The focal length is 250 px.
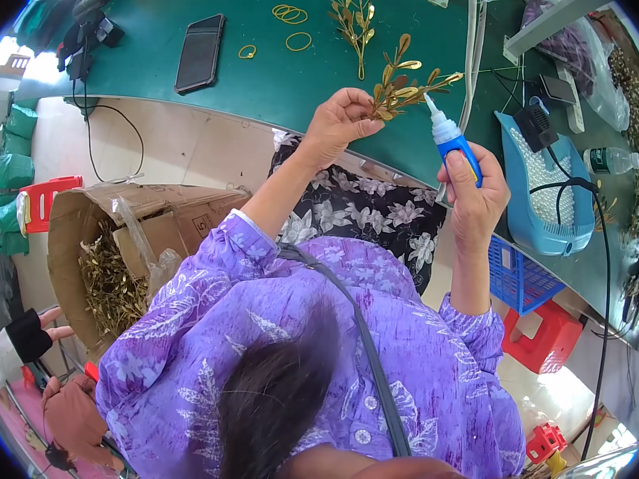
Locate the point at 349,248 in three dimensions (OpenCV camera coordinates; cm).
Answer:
(4.9, 1.5, 39.7)

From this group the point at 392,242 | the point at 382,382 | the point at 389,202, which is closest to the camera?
the point at 382,382

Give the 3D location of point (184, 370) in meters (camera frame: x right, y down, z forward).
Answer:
(-0.096, 0.092, 0.136)

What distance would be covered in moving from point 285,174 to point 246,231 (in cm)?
8.5

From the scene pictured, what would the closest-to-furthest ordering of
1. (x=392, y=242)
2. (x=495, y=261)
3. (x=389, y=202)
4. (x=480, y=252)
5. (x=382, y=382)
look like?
(x=382, y=382) < (x=480, y=252) < (x=392, y=242) < (x=389, y=202) < (x=495, y=261)

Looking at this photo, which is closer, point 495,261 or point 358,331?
point 358,331

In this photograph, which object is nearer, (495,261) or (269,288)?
(269,288)

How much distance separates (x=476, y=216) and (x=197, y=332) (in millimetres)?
250

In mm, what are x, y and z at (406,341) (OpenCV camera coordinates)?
(87, 103, 222)

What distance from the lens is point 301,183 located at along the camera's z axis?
0.304 meters

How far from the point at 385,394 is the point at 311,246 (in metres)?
0.286

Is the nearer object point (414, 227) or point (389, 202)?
point (414, 227)

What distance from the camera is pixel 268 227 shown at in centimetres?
31.3

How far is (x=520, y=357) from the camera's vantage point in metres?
0.966

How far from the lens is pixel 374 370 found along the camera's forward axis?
18.5 cm

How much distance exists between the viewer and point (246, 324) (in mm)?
182

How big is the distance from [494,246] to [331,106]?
3.322ft

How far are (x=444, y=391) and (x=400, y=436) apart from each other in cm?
5.9

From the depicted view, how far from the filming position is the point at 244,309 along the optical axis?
189 millimetres

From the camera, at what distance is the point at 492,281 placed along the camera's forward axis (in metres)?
0.974

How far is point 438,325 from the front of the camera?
23.1 cm

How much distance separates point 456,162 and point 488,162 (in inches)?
1.32

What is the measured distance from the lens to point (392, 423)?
14.2 centimetres
